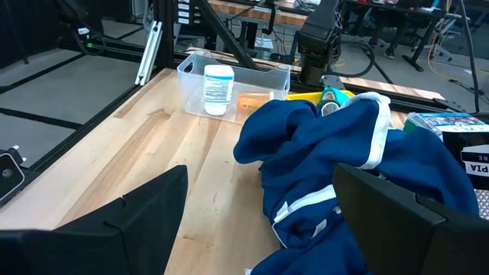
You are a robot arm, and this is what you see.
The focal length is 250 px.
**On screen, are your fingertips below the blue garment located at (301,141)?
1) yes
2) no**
1

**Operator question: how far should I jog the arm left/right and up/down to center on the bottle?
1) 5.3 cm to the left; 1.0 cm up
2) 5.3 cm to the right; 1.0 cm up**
1

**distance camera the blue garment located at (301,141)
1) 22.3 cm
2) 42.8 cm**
1

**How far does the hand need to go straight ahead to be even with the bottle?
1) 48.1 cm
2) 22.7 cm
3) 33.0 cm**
3

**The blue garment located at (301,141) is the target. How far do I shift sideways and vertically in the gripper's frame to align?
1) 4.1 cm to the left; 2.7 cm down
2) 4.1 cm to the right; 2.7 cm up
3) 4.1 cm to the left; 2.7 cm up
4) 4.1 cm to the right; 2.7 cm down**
4

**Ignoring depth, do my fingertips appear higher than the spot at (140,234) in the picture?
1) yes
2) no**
1

